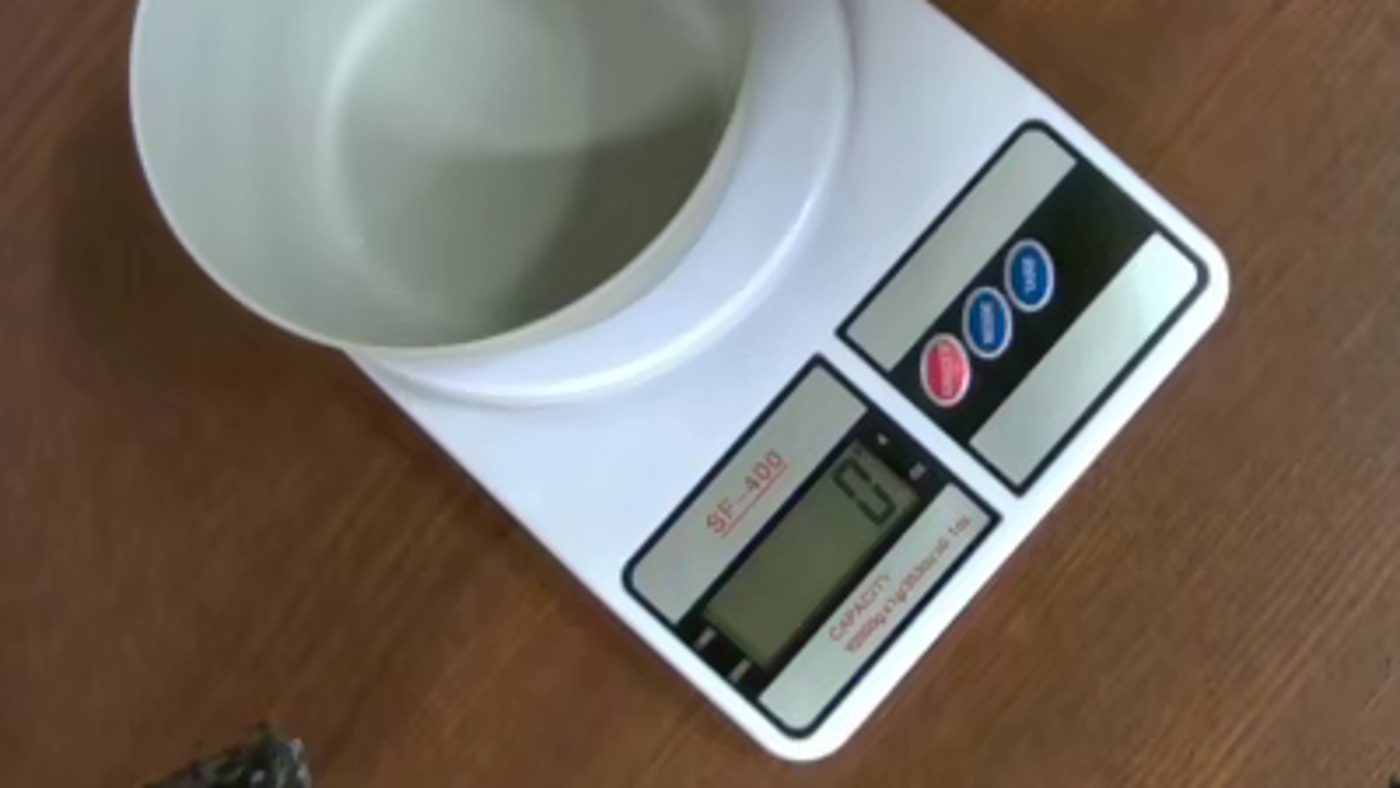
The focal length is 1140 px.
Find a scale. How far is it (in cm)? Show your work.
Position in the image: (782, 453)
Edge pixels: (546, 549), (981, 46)
Apparent size = √((981 - 546)² + (549 - 46)²) = 665 px
True size ≈ 15.2 cm
Depth = focal length × true size / apparent size = 1140 × 15.2 / 665 = 26.1 cm
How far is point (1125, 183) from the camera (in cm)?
25.9
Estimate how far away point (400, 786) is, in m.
0.274
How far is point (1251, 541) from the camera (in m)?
0.264
